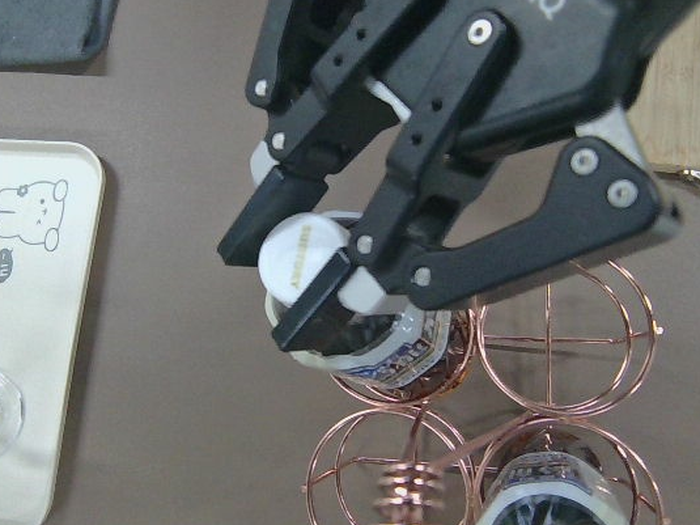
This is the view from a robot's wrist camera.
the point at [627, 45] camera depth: 123 millimeters
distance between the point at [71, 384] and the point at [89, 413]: 27 millimeters
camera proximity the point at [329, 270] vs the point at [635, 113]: The point at [329, 270]
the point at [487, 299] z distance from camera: 154 millimeters
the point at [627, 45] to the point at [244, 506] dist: 402 millimeters
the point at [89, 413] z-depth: 458 millimeters
